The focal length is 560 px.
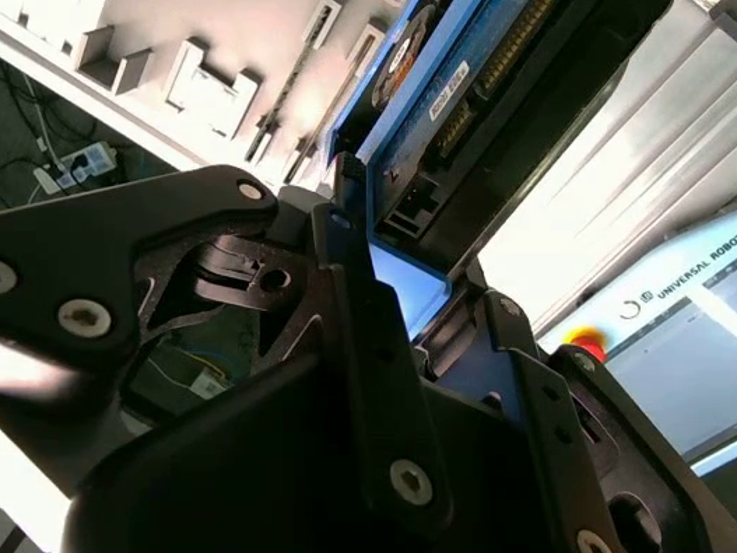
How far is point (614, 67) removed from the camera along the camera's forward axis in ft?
0.369

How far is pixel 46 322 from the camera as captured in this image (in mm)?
63

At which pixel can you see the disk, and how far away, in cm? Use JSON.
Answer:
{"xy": [462, 72], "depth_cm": 12.9}

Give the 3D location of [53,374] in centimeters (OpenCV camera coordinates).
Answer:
(-3.6, 1.1, 6.1)

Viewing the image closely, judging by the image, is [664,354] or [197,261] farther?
[664,354]

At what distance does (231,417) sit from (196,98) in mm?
406

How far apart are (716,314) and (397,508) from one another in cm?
49.4

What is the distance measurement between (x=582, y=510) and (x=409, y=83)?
0.121 meters

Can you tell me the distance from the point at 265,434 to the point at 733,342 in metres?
0.523

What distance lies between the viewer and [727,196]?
0.447 meters

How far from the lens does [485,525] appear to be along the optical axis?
77mm

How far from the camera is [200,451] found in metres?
0.065

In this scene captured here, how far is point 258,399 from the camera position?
0.075 meters

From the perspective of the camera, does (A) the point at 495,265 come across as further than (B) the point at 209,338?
No

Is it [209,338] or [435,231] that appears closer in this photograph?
[435,231]

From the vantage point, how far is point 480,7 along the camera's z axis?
135 millimetres

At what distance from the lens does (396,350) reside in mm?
87

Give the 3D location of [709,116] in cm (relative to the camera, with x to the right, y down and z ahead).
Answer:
(25.6, -12.0, 41.7)
